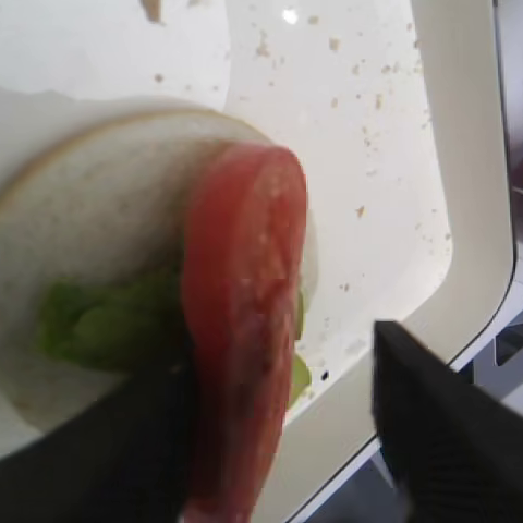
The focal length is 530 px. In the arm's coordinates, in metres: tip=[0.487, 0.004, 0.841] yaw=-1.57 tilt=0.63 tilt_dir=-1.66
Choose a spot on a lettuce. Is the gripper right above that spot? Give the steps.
Lettuce: pixel (105, 326)
Where the gripper would land: (288, 354)
Error right in the picture ≈ -0.033 m
Error up in the picture ≈ 0.009 m
Picture right, in the arm's axes = (cos(yaw), sin(yaw)) = (cos(-1.57), sin(-1.57)) = (0.001, -1.000)
Picture up, in the arm's axes = (-sin(yaw), cos(yaw)) = (1.000, 0.001)
Move = error right * picture right + error up * picture up = -0.033 * (0.001, -1.000) + 0.009 * (1.000, 0.001) = (0.009, 0.033) m
Goal = tip + move = (0.487, 0.004) + (0.009, 0.033) = (0.496, 0.037) m
Distance to move = sqrt(0.009^2 + 0.033^2) = 0.034 m
Lined up (within 0.02 m)? 0.034 >= 0.02, so no
